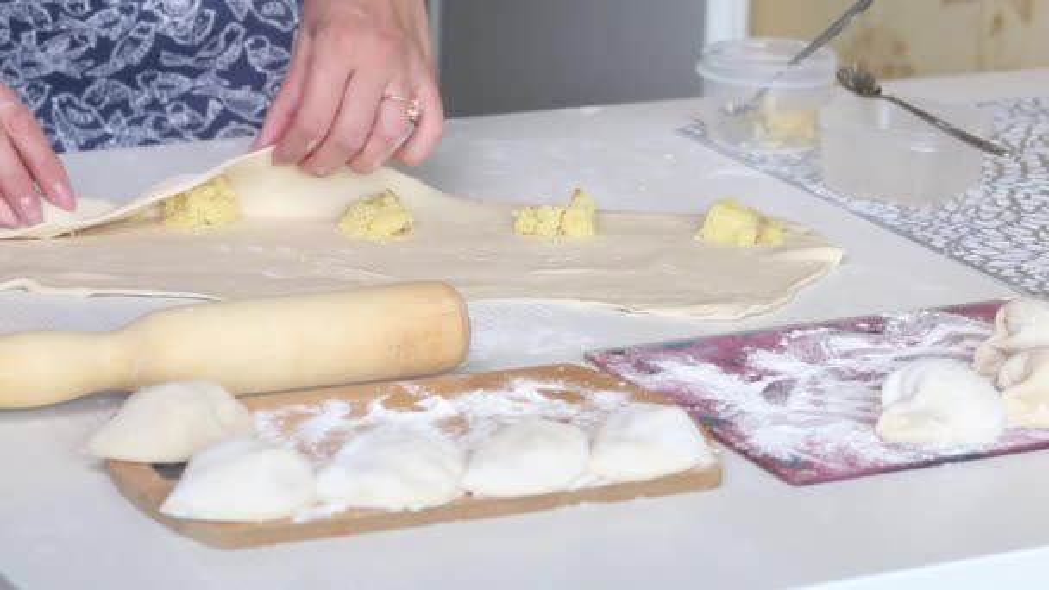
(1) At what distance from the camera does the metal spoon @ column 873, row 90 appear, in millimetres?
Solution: Its depth is about 2063 mm.
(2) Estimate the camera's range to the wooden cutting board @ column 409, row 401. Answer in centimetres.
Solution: Roughly 148.6 cm from the viewpoint.
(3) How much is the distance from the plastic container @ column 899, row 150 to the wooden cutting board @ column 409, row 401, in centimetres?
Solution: About 56.9 cm.
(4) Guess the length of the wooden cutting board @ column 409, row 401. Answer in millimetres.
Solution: About 304 mm, I think.
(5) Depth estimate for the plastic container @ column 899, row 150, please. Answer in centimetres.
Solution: Roughly 192.8 cm from the viewpoint.
